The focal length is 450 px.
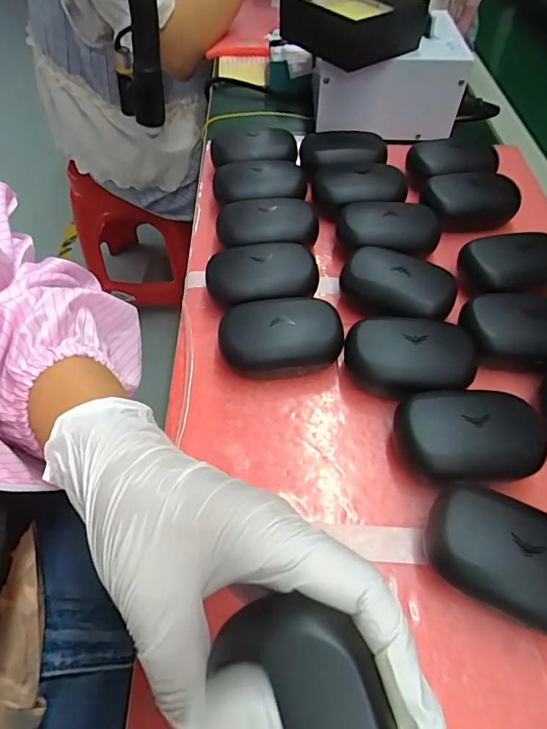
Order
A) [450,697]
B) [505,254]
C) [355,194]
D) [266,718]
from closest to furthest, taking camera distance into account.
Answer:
1. [266,718]
2. [450,697]
3. [505,254]
4. [355,194]

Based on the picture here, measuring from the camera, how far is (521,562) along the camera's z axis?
217mm

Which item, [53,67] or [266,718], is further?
[53,67]

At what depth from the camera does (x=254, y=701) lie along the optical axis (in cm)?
11.2

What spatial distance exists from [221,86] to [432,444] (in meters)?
0.576

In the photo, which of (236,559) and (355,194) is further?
(355,194)

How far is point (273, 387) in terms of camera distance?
31.7cm

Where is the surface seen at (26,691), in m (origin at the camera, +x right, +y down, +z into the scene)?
(-0.123, 0.162, 0.222)

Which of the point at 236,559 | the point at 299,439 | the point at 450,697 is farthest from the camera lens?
the point at 299,439

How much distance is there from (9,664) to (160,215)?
979 millimetres

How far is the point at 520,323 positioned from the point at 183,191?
0.832 m

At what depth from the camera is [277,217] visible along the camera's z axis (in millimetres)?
381

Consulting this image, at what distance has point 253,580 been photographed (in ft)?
0.513

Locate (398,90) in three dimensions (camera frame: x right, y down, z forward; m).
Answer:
(0.131, -0.288, 0.469)

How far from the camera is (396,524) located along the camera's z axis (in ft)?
0.858

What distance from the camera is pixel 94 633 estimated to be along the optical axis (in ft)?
0.900

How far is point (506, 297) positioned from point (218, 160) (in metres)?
0.300

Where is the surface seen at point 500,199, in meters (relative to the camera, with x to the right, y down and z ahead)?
(0.203, -0.147, 0.399)

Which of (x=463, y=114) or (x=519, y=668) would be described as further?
(x=463, y=114)

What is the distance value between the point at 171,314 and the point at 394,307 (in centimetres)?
107.1

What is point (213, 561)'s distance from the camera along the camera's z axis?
6.08 inches

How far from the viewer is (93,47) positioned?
2.460 ft
